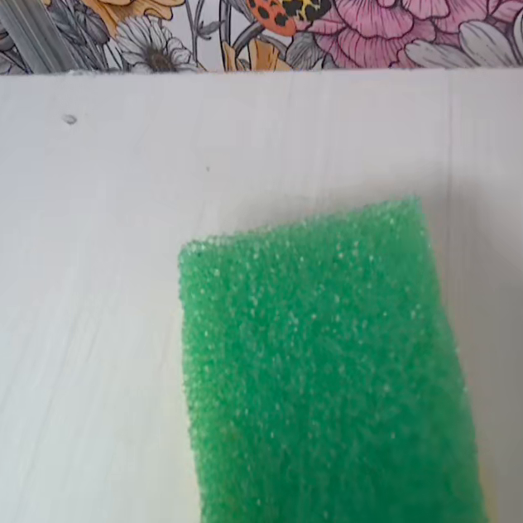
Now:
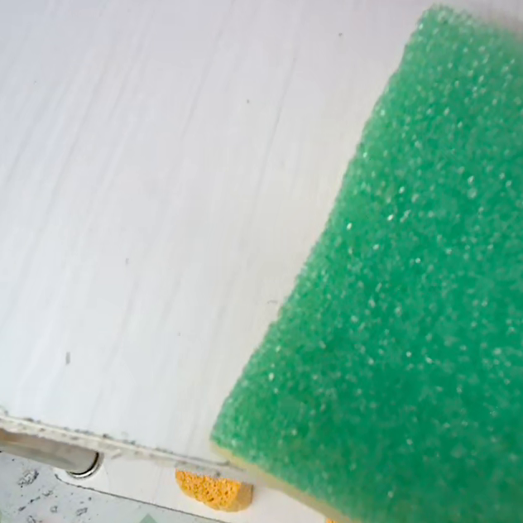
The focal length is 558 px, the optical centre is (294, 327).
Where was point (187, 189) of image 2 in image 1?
[163, 442]
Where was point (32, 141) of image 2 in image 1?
[11, 397]
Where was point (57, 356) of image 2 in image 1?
out of view
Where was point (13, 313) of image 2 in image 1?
out of view
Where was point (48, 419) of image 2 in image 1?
out of view
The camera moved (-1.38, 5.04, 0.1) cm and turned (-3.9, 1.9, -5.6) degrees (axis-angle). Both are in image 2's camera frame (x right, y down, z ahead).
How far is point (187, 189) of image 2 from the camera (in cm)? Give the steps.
Same point in image 1: (163, 442)
Lens distortion: small, but non-square pixels can throw off triangulation
Estimated depth: about 15.2 cm
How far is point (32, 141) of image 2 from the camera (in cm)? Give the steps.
Same point in image 1: (11, 397)
Lens distortion: small, but non-square pixels can throw off triangulation
Estimated depth: about 16.2 cm
